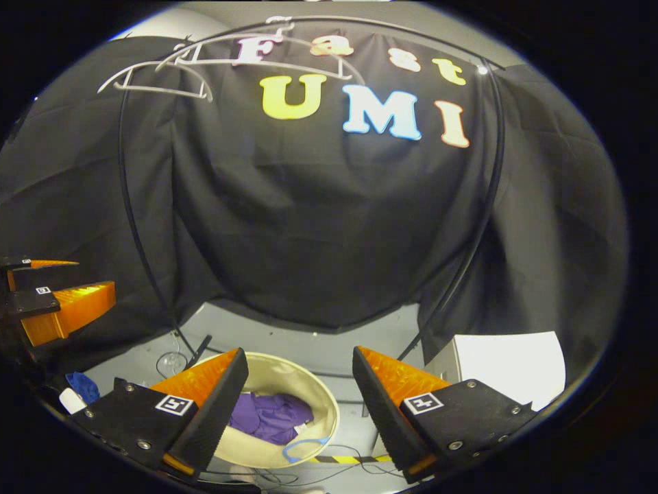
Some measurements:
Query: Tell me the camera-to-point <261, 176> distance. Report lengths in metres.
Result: 0.858 m
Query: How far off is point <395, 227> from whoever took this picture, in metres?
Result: 0.954 m
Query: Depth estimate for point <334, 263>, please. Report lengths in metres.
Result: 1.027 m
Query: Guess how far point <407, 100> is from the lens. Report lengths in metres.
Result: 0.720 m
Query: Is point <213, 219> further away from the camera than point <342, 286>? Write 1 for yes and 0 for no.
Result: 0
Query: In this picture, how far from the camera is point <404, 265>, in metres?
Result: 1.059 m
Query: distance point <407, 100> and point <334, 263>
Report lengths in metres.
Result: 0.935 m
